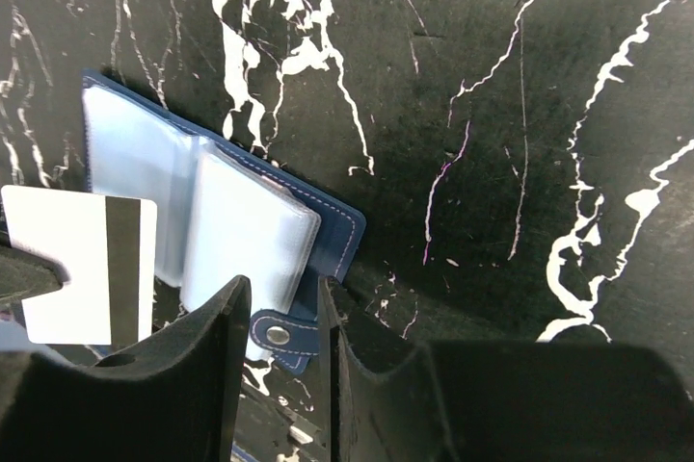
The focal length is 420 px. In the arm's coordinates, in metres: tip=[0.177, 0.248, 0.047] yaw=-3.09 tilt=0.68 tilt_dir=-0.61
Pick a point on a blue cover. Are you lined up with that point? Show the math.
Blue cover: at (340, 226)
Spot straight below the gripper: (325, 248)
Gap right in the picture ≈ 0.006 m
Gap up in the picture ≈ 0.011 m
Picture right, in the arm's axes = (cos(yaw), sin(yaw)) = (cos(-3.09), sin(-3.09)) = (-0.999, -0.052)
Picture up, in the arm's axes = (-sin(yaw), cos(yaw)) = (0.052, -0.999)
Move = gap right × picture right + gap up × picture up = 0.006 × (-0.999, -0.052) + 0.011 × (0.052, -0.999) = (-0.005, -0.011) m
Target = tip + move = (0.177, 0.248) + (-0.005, -0.011) = (0.172, 0.237) m
Distance to move = √((-0.005)² + (-0.011)²) = 0.012 m
Lined up (within 0.02 m)? 0.012 < 0.02, so yes
